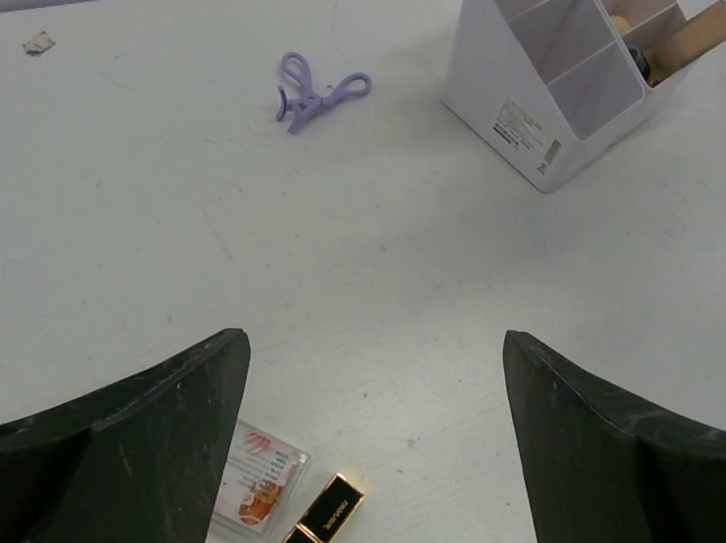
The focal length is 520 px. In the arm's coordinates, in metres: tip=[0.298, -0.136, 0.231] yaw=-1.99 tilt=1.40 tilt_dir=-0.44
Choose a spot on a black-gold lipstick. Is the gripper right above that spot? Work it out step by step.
Black-gold lipstick: at (310, 538)
Spot straight below the gripper: (340, 470)
Error right in the picture ≈ -0.016 m
Error up in the picture ≈ -0.041 m
Picture right, in the arm's axes = (cos(yaw), sin(yaw)) = (cos(-1.99), sin(-1.99)) = (-0.407, -0.913)
Picture up, in the arm's axes = (-sin(yaw), cos(yaw)) = (0.913, -0.407)
Move = error right × picture right + error up × picture up = -0.016 × (-0.407, -0.913) + (-0.041) × (0.913, -0.407) = (-0.031, 0.031) m
Target = tip + move = (0.298, -0.136) + (-0.031, 0.031) = (0.267, -0.105) m
Distance to move = √((-0.031)² + 0.031²) = 0.044 m
Lined up (within 0.02 m)? 0.044 ≥ 0.02, so no
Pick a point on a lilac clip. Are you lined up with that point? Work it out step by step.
Lilac clip: at (310, 102)
Spot straight below the gripper: (340, 470)
Error right in the picture ≈ -0.044 m
Error up in the picture ≈ 0.301 m
Picture right, in the arm's axes = (cos(yaw), sin(yaw)) = (cos(-1.99), sin(-1.99)) = (-0.407, -0.913)
Picture up, in the arm's axes = (-sin(yaw), cos(yaw)) = (0.913, -0.407)
Move = error right × picture right + error up × picture up = -0.044 × (-0.407, -0.913) + 0.301 × (0.913, -0.407) = (0.293, -0.082) m
Target = tip + move = (0.298, -0.136) + (0.293, -0.082) = (0.591, -0.218) m
Distance to move = √(0.293² + (-0.082)²) = 0.304 m
Lined up (within 0.02 m)? 0.304 ≥ 0.02, so no
